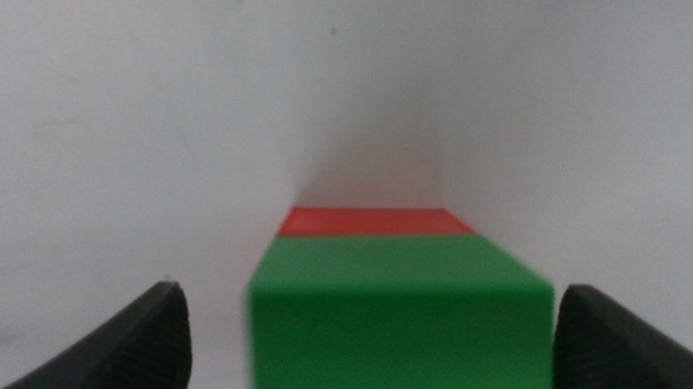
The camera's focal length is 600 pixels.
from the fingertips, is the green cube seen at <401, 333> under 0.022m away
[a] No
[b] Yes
[b]

